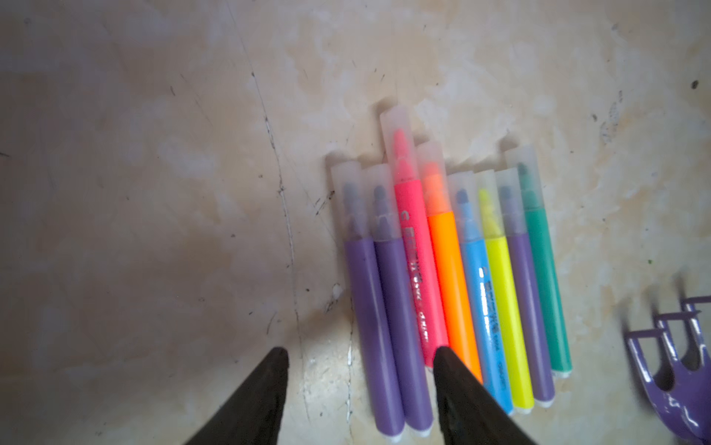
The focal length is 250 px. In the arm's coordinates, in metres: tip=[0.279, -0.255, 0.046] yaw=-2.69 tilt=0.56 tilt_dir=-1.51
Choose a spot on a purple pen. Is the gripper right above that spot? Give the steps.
Purple pen: pixel (366, 291)
Where the gripper would land: (342, 325)
Gap right in the image ~ 0.011 m
Gap up in the image ~ 0.019 m
Image right, in the arm's axes = (cos(yaw), sin(yaw)) = (cos(-2.69), sin(-2.69)) = (-0.900, -0.436)
Image up, in the arm's axes = (-sin(yaw), cos(yaw)) = (0.436, -0.900)
Move = gap right * image right + gap up * image up = 0.011 * (-0.900, -0.436) + 0.019 * (0.436, -0.900) = (-0.002, -0.022) m
Target = tip + move = (0.279, -0.255) + (-0.002, -0.022) = (0.277, -0.277) m
Distance to move = sqrt((-0.002)**2 + (-0.022)**2) = 0.022 m
Lined up (within 0.02 m)? 0.022 >= 0.02, so no
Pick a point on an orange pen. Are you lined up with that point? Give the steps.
Orange pen: pixel (430, 160)
Where the gripper would land: (342, 325)
Gap right in the image ~ 0.044 m
Gap up in the image ~ 0.082 m
Image right, in the arm's axes = (cos(yaw), sin(yaw)) = (cos(-2.69), sin(-2.69)) = (-0.900, -0.436)
Image up, in the arm's axes = (-sin(yaw), cos(yaw)) = (0.436, -0.900)
Move = gap right * image right + gap up * image up = 0.044 * (-0.900, -0.436) + 0.082 * (0.436, -0.900) = (-0.004, -0.093) m
Target = tip + move = (0.279, -0.255) + (-0.004, -0.093) = (0.275, -0.348) m
Distance to move = sqrt((-0.004)**2 + (-0.093)**2) = 0.093 m
Lined up (within 0.02 m)? 0.093 >= 0.02, so no
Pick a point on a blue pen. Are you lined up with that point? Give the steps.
Blue pen: pixel (463, 189)
Where the gripper would land: (342, 325)
Gap right in the image ~ 0.064 m
Gap up in the image ~ 0.068 m
Image right, in the arm's axes = (cos(yaw), sin(yaw)) = (cos(-2.69), sin(-2.69)) = (-0.900, -0.436)
Image up, in the arm's axes = (-sin(yaw), cos(yaw)) = (0.436, -0.900)
Move = gap right * image right + gap up * image up = 0.064 * (-0.900, -0.436) + 0.068 * (0.436, -0.900) = (-0.028, -0.089) m
Target = tip + move = (0.279, -0.255) + (-0.028, -0.089) = (0.251, -0.344) m
Distance to move = sqrt((-0.028)**2 + (-0.089)**2) = 0.093 m
Lined up (within 0.02 m)? 0.093 >= 0.02, so no
